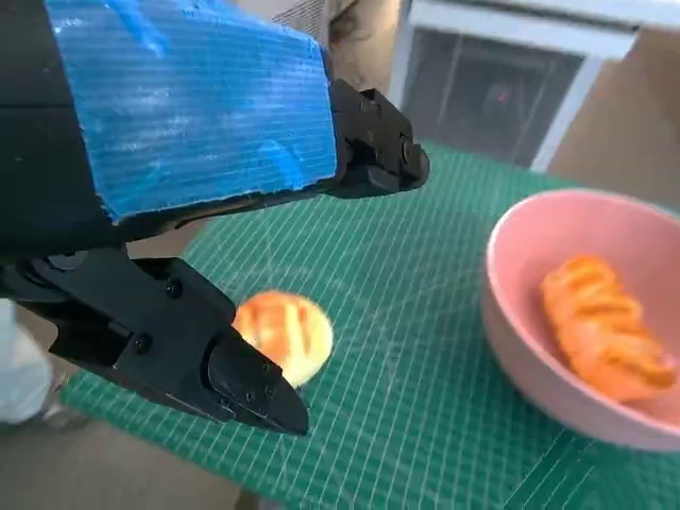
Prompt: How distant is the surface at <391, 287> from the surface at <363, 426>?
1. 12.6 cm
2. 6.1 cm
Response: 1. 12.6 cm

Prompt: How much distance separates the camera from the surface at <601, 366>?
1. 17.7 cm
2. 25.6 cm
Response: 2. 25.6 cm

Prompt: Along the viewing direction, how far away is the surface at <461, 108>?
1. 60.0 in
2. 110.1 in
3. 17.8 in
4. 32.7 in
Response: 1. 60.0 in

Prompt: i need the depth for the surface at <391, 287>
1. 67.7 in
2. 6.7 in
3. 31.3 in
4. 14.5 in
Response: 4. 14.5 in

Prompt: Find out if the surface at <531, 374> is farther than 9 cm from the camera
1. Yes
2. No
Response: 1. Yes

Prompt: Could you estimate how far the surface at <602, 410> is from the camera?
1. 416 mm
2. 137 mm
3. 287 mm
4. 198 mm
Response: 4. 198 mm

